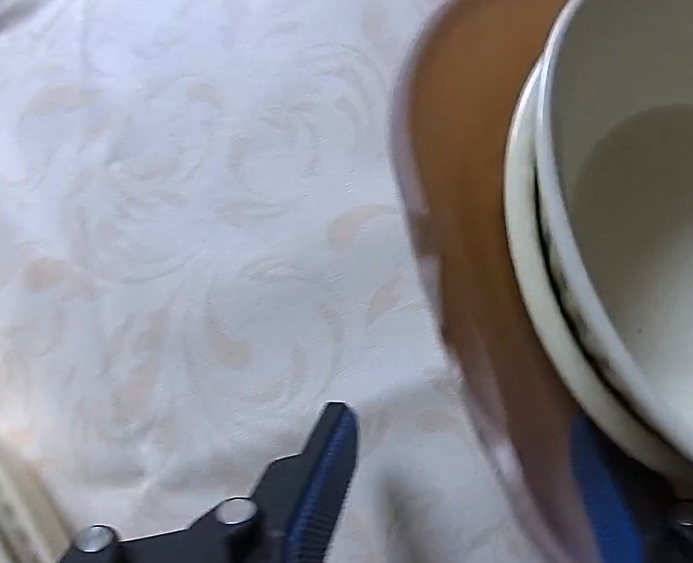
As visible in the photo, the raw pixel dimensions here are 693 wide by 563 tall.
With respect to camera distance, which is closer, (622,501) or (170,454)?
(622,501)

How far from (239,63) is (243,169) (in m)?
0.044

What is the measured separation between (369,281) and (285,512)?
8.5 centimetres

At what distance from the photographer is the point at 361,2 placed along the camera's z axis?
17.3 cm

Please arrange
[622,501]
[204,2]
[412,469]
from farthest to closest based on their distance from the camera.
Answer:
[204,2] → [412,469] → [622,501]

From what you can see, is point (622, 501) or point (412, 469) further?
point (412, 469)

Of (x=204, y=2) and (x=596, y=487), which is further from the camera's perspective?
(x=204, y=2)

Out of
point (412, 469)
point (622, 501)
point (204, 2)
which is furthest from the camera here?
point (204, 2)

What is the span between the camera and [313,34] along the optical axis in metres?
0.173

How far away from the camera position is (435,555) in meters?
0.137

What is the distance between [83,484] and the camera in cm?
15.6

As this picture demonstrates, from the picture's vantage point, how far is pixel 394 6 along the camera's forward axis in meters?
0.171

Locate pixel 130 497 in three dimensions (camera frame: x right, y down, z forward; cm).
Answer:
(-7.9, 7.2, 15.3)

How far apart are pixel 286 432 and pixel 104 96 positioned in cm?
14.9

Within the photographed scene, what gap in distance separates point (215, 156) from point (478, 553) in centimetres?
15.6

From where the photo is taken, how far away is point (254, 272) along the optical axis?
0.159 metres

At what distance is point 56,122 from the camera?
0.599ft

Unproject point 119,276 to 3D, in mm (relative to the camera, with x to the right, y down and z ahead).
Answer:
(-81, -2, 166)

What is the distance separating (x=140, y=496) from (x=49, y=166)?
131 millimetres

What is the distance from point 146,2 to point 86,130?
0.063m

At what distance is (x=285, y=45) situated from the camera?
0.173 meters

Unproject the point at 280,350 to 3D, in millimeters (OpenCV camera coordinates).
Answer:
(-21, 21, 154)

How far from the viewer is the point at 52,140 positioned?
181 mm
